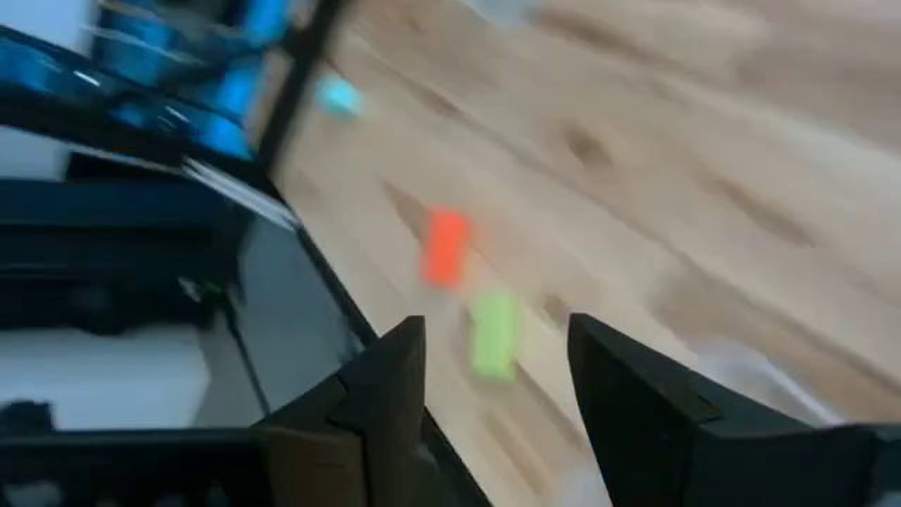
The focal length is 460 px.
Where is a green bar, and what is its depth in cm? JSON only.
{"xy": [492, 335], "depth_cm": 34.8}
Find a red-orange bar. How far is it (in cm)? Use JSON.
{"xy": [446, 247], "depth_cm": 38.8}
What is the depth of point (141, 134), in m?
0.558
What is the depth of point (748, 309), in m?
0.246
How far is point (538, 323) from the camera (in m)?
0.333
